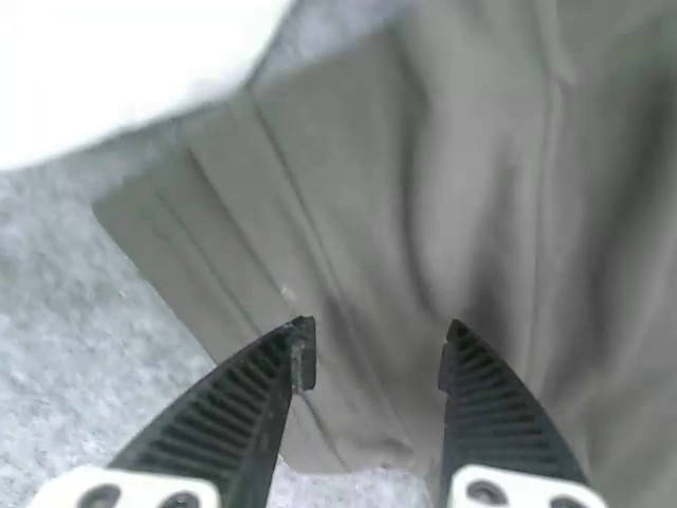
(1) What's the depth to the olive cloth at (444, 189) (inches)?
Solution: 5.2
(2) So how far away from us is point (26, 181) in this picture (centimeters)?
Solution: 13.1
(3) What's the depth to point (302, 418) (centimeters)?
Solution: 16.9
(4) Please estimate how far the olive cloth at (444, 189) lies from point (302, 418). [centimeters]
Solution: 9.5
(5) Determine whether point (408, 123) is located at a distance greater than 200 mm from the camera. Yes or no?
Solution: no
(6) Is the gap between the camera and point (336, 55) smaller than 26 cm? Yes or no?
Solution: yes
